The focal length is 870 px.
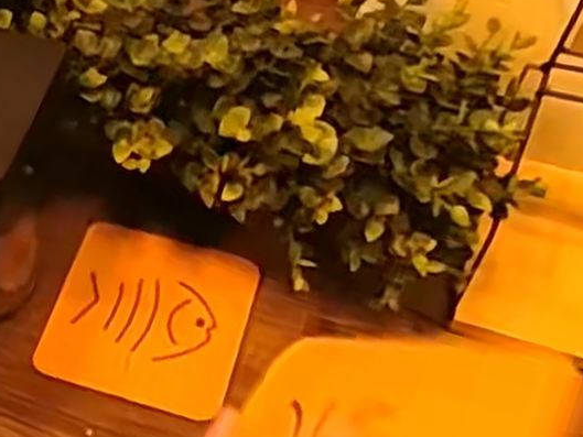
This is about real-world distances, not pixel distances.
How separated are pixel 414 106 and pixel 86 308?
27.9 cm

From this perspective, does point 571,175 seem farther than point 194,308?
Yes

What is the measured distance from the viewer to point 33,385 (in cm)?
62.3

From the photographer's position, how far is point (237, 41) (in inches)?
23.33

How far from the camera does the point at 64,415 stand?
24.34 inches

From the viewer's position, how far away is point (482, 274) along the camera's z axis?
2.336ft

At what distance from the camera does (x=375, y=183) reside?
22.98 inches

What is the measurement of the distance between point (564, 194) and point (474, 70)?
0.190 m

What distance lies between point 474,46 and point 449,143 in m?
0.075

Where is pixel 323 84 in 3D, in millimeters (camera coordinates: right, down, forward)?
(17, -87, 586)

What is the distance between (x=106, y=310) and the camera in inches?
25.93

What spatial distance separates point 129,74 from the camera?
1.959 feet

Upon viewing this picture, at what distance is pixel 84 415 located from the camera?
0.620 m

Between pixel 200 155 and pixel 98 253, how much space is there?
0.137 meters

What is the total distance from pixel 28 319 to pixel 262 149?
223mm

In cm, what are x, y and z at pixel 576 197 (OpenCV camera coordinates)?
(21.5, -1.6, 76.0)

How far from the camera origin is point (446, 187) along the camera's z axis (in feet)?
1.885

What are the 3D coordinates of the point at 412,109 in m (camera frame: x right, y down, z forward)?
(0.073, -0.070, 0.596)

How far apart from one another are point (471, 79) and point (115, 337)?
0.305 m
